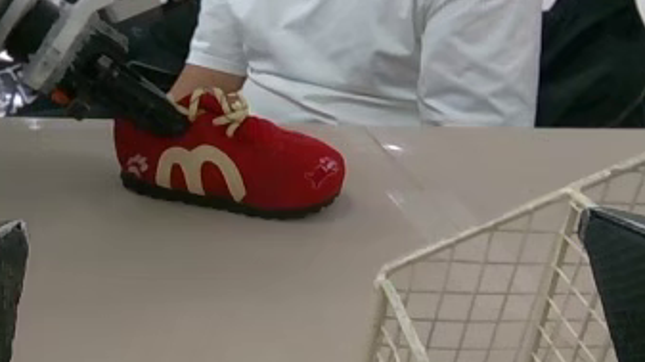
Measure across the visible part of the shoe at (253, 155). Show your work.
Physical size: about 15.5 cm
Endpoints: (116, 130), (344, 173)
Size in the image = sqrt((344 - 116)^2 + (173 - 130)^2) = 232 px
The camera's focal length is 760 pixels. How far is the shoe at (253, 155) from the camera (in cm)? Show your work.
Distance from the camera = focal length * physical size / size in the image = 760 * 15.5 / 232 = 50.8 cm
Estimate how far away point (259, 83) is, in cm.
96.3
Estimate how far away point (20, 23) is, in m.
0.51
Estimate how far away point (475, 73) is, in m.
0.82
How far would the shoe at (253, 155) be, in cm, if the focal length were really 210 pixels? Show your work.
Distance from the camera = focal length * physical size / size in the image = 210 * 15.5 / 232 = 14.0 cm
